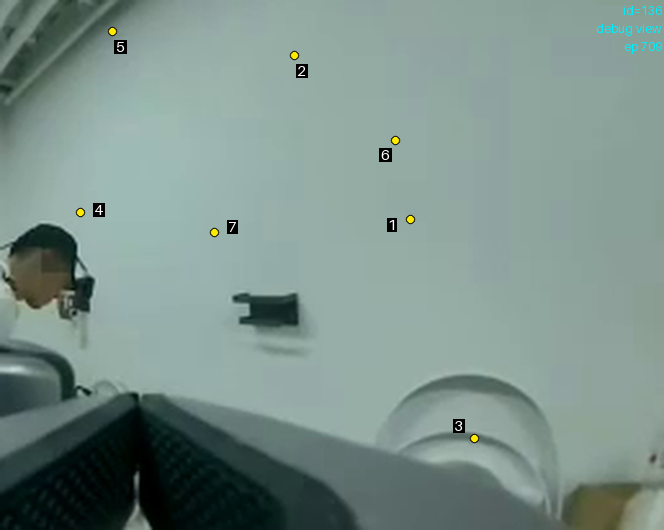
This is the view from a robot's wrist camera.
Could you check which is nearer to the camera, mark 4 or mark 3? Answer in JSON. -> {"value": "mark 3"}
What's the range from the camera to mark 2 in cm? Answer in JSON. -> {"value_cm": 109.1}
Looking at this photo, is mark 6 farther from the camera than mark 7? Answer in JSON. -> {"value": false}
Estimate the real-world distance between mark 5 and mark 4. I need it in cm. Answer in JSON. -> {"value_cm": 92.9}
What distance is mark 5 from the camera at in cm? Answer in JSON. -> {"value_cm": 143.2}
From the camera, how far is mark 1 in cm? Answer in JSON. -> {"value_cm": 101.3}
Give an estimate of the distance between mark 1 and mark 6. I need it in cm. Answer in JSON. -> {"value_cm": 20.0}
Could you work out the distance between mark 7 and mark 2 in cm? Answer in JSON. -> {"value_cm": 61.9}
